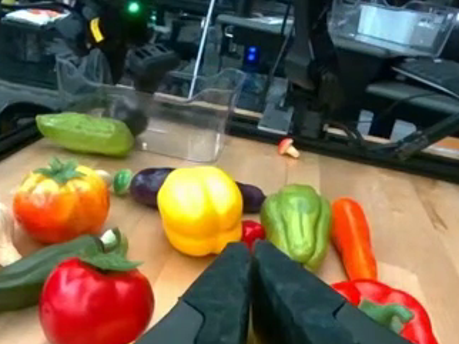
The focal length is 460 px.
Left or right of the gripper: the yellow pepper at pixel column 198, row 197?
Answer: Left
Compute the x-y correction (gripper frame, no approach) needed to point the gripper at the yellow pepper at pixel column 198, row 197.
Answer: 1.9 centimetres to the left, then 9.9 centimetres down
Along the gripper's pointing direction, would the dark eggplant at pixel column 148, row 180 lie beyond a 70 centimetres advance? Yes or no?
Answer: No
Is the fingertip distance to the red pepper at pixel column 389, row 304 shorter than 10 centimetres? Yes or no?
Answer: No
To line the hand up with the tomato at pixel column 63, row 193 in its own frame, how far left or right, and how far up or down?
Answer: 13.3 centimetres to the left, then 8.9 centimetres down
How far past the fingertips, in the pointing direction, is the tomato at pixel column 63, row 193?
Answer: 26.4 centimetres
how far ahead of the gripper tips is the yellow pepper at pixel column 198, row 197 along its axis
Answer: 28.1 centimetres
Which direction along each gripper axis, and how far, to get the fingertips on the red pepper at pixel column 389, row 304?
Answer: 9.7 centimetres to the right, then 10.8 centimetres down, then 13.5 centimetres forward
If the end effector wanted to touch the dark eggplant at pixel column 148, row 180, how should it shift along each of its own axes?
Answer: 7.4 centimetres to the left, then 11.3 centimetres down, then 36.2 centimetres forward
